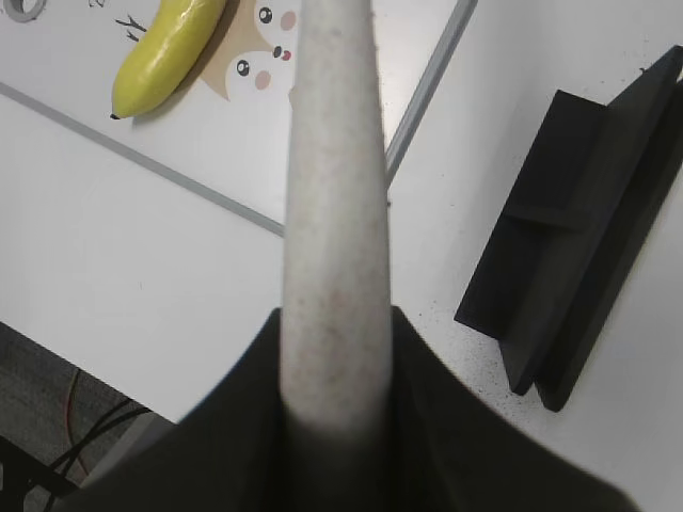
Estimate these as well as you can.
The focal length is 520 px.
The camera depth at the surface at (406, 362) is 91 millimetres.
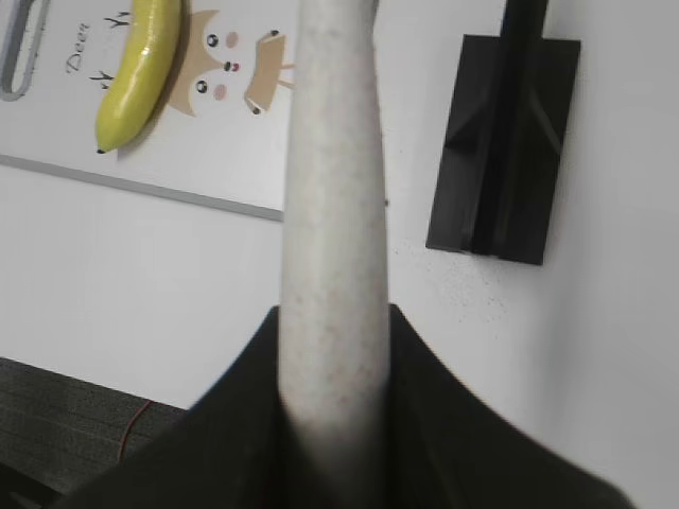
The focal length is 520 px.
The camera depth at the surface at (116, 105) is 411 millimetres.
